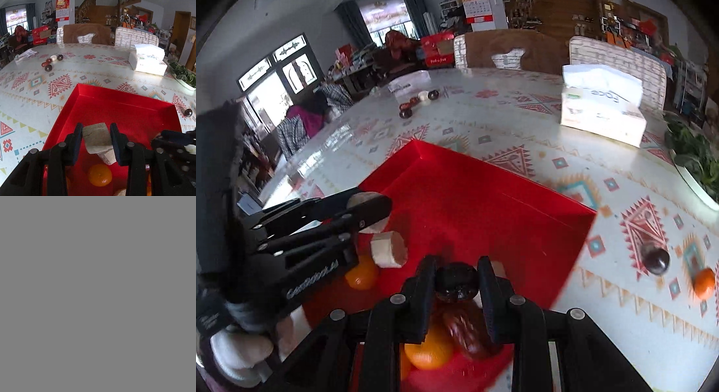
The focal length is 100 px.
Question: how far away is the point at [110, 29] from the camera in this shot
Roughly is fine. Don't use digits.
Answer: Sixty-six centimetres.

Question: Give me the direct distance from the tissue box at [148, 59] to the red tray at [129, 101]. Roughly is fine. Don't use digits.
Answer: Twenty centimetres.

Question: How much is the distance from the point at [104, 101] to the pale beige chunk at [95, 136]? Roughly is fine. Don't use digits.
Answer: Twelve centimetres.

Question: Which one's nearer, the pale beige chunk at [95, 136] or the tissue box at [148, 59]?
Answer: The pale beige chunk.

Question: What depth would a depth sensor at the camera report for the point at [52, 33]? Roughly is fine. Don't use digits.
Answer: One hundred ninety-six centimetres.

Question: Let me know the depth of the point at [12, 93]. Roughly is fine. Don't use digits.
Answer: Twenty-three centimetres.

